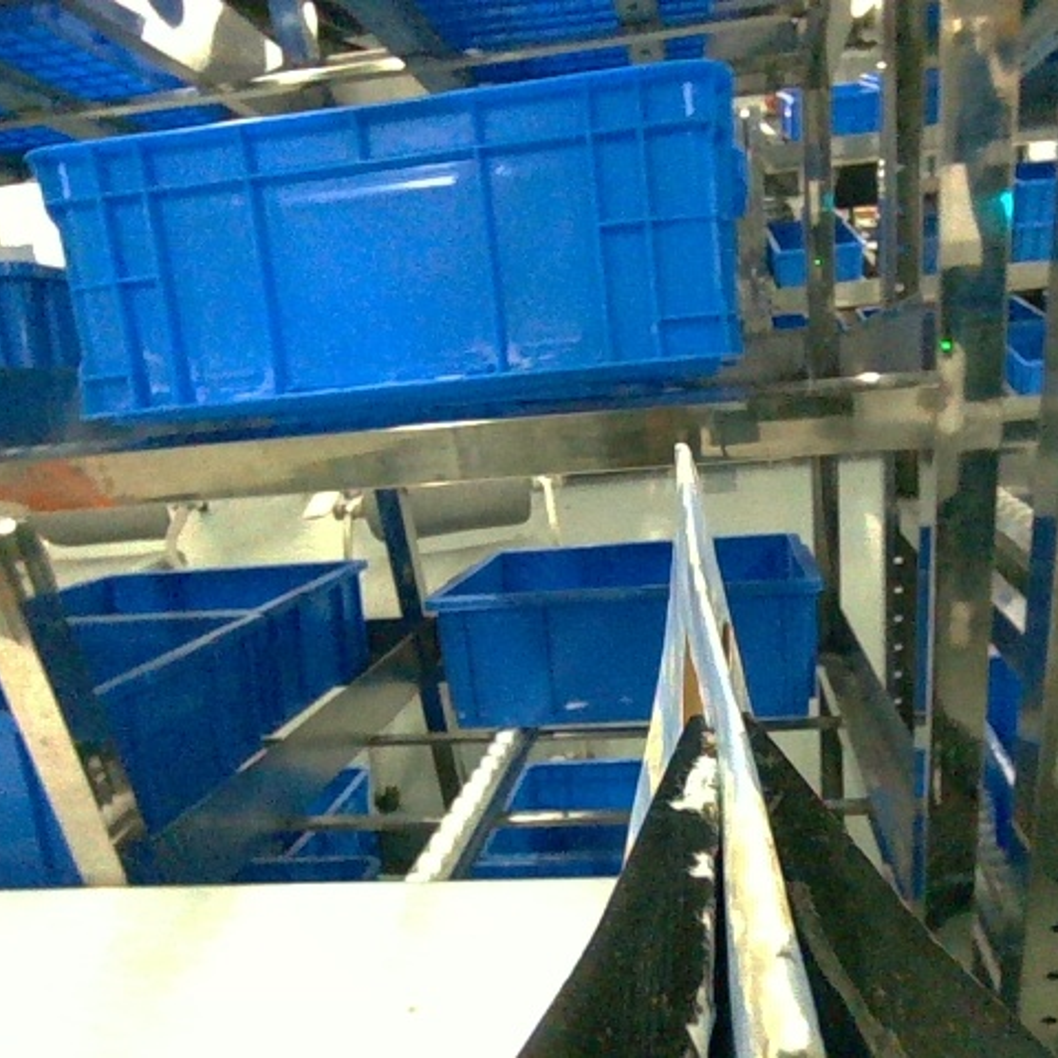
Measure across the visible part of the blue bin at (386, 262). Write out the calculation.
Physical size ≈ 39.5 cm
Edge pixels: (75, 305), (737, 214)
Size in pixels = √((737 − 75)² + (305 − 214)²) = 668 px
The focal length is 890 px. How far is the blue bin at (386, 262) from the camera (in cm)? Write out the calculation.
Depth = focal length × physical size / size in pixels = 890 × 39.5 / 668 = 52.6 cm
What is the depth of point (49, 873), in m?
0.743
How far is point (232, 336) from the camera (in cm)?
51.7
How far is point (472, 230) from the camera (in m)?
0.492
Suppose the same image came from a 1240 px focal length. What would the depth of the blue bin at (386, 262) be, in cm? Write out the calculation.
Depth = focal length × physical size / size in pixels = 1240 × 39.5 / 668 = 73.3 cm
